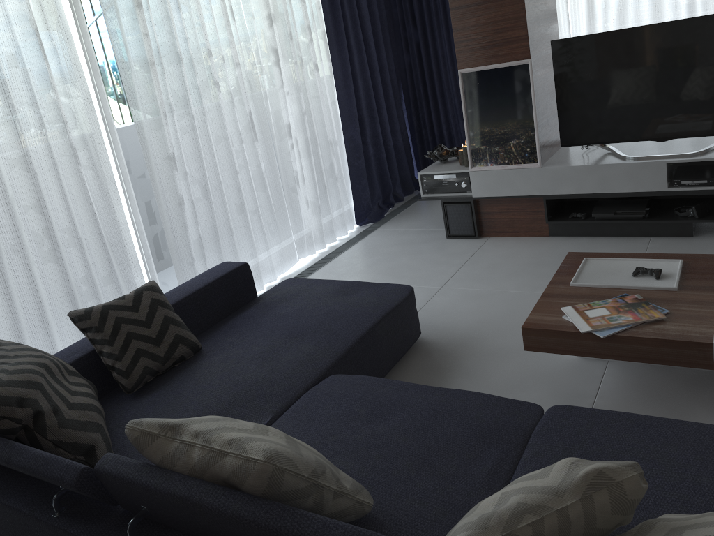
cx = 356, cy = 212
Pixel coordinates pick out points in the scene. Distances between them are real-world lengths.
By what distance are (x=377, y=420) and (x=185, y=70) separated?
101 inches

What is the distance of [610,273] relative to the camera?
2653mm

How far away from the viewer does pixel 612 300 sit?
7.86 feet

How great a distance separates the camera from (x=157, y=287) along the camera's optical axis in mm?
2713

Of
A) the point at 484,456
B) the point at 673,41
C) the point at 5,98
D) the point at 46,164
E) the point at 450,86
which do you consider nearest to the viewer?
the point at 484,456

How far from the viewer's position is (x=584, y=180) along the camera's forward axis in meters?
3.94

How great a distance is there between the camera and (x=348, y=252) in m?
4.70

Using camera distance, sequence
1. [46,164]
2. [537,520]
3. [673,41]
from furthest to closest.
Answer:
1. [673,41]
2. [46,164]
3. [537,520]

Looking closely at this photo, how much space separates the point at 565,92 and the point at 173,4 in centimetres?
252

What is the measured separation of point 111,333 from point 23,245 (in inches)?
31.5

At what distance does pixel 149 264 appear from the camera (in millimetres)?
3596

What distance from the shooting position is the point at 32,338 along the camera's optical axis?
2.95 m

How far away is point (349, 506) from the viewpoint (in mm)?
1502

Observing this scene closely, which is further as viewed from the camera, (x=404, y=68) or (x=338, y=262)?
(x=404, y=68)

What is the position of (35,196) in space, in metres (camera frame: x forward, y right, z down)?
(2.92, -1.52, -0.08)

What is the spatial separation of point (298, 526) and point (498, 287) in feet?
8.41

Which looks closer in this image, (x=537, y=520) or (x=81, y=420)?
(x=537, y=520)

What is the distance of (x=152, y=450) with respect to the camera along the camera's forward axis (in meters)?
1.45

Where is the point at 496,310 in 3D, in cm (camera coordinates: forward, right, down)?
(330, 74, 52)

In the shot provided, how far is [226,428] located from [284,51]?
353 cm

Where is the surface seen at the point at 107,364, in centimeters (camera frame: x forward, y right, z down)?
(242, -98, 60)

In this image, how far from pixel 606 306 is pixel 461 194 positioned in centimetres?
217
